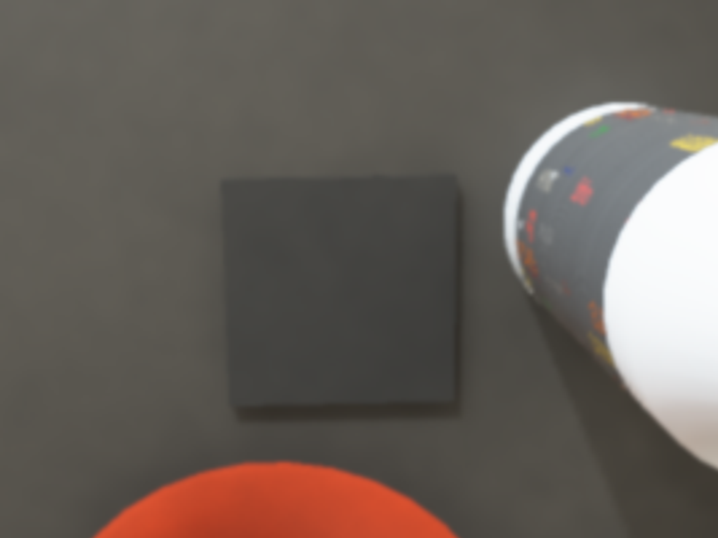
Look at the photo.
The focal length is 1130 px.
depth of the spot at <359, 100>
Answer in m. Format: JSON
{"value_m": 0.324}
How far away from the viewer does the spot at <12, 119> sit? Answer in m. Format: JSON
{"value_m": 0.319}
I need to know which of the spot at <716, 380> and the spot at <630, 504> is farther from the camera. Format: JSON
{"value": "spot at <630, 504>"}
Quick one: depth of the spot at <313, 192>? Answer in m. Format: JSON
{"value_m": 0.323}
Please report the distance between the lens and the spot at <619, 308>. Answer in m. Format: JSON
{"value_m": 0.218}
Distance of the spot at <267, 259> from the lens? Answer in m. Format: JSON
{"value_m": 0.326}
